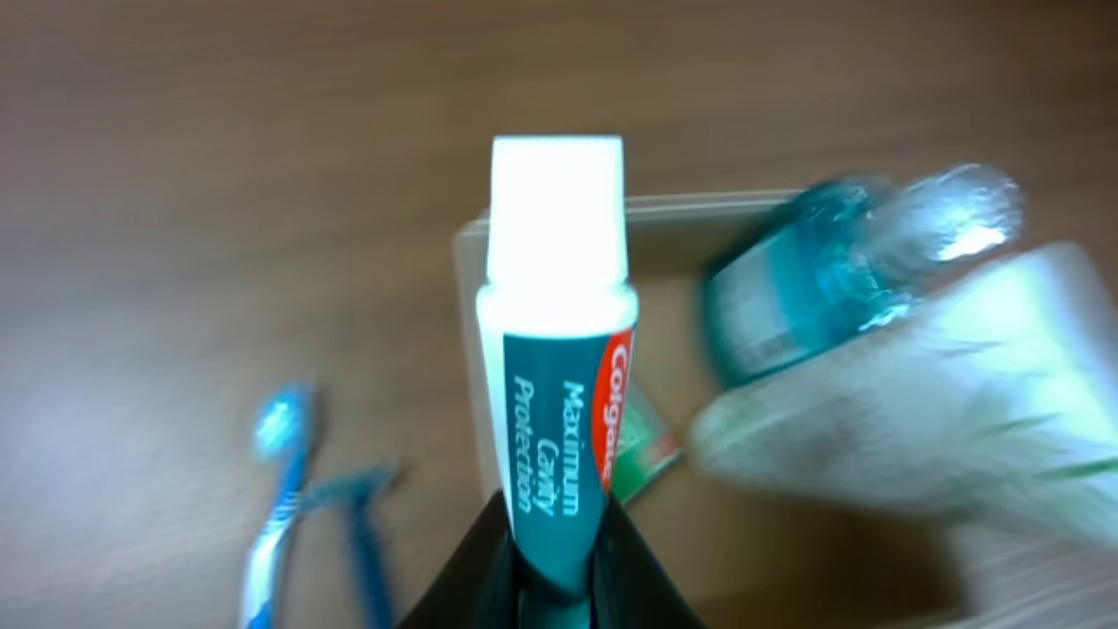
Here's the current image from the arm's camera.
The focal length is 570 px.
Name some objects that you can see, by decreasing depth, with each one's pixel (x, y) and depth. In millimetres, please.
- beige storage box: [741, 558]; 303 mm
- green soap box: [647, 446]; 302 mm
- blue toothbrush: [283, 427]; 288 mm
- teal mouthwash bottle: [842, 259]; 230 mm

